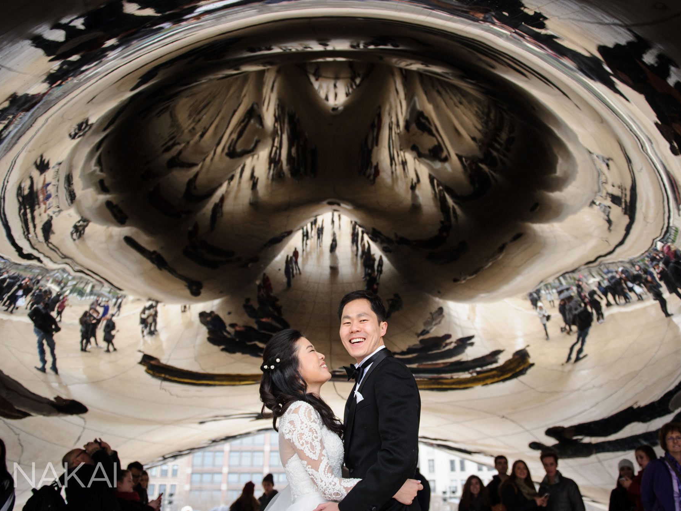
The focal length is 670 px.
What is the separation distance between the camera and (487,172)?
15.8ft

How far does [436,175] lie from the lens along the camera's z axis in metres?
5.06

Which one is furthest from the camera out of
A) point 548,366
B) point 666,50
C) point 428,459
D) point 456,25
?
point 428,459

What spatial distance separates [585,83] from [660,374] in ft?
7.27

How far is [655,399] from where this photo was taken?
14.7 ft

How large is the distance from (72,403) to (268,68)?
268 cm

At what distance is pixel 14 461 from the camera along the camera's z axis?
436cm

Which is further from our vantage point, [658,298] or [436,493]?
[436,493]

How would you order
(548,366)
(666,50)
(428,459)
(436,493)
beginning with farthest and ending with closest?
(428,459) → (436,493) → (548,366) → (666,50)

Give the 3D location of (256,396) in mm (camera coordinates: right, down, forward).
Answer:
(-679, 1136, 5419)

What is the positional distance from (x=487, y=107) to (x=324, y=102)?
3.97ft

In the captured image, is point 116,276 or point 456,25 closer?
point 456,25

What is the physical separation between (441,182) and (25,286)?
296 centimetres

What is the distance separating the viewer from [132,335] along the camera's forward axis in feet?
16.1

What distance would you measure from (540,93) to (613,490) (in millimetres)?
2992

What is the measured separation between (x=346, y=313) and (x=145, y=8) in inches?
56.4

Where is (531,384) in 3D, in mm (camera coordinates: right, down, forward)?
(1430, 965, 5062)

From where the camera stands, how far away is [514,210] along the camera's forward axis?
475 cm

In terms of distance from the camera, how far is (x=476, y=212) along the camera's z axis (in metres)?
4.94

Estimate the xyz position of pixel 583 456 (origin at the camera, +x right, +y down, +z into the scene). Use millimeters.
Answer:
(1833, 1514, 5109)

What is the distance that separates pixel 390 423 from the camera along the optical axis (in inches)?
76.1

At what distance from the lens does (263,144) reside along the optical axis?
510 cm
